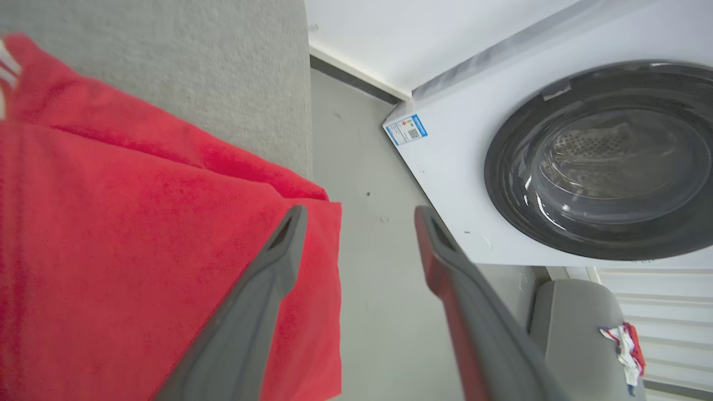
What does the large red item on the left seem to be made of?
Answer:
It seems to be made of soft fabric.
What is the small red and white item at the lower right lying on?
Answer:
On a grey rounded surface
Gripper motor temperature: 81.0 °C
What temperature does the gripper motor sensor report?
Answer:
The gripper motor sensor reports 81.0 °C.
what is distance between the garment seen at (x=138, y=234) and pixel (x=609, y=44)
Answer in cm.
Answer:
60.4 cm
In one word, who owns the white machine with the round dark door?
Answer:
The photo can't tell who owns it.
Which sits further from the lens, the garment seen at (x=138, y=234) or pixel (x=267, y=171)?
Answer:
Pixel (x=267, y=171)
